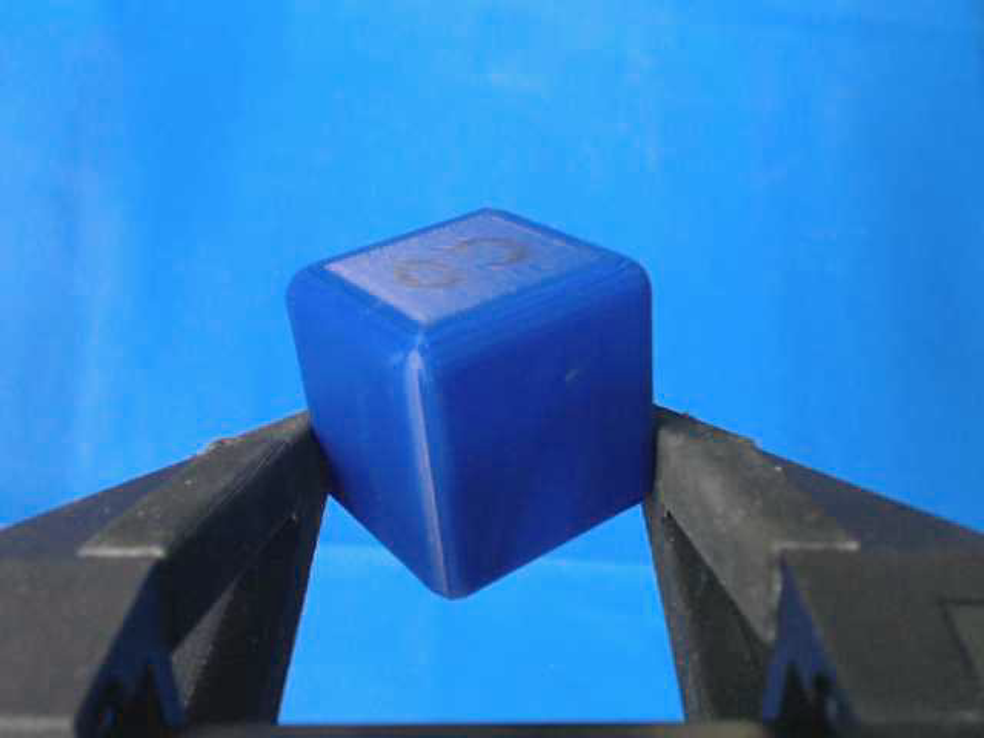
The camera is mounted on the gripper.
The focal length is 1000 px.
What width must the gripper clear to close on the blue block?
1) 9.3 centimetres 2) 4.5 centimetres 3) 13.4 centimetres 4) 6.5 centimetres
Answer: 2
